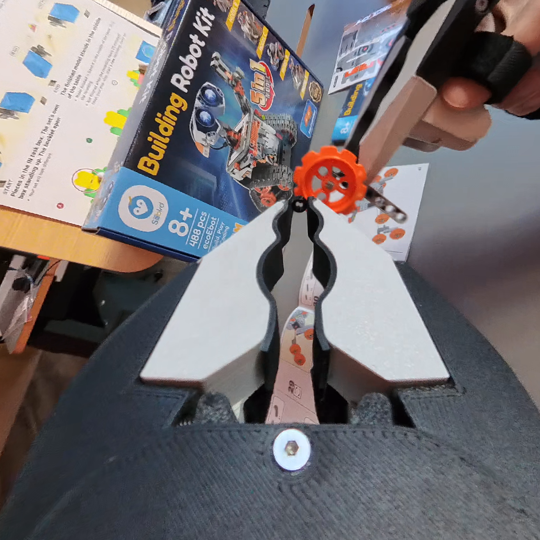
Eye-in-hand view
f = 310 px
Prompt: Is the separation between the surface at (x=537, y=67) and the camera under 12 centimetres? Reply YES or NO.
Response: NO.

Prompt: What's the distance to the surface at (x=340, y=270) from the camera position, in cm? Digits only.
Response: 9.1

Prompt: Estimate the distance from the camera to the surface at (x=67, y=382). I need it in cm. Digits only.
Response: 319.5

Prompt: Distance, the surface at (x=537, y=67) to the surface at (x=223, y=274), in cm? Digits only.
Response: 20.3

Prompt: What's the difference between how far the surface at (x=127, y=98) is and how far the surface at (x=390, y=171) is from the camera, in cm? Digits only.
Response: 6.9

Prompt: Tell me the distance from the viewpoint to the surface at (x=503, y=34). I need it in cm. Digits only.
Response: 13.2

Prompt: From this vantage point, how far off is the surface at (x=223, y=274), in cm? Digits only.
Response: 9.4

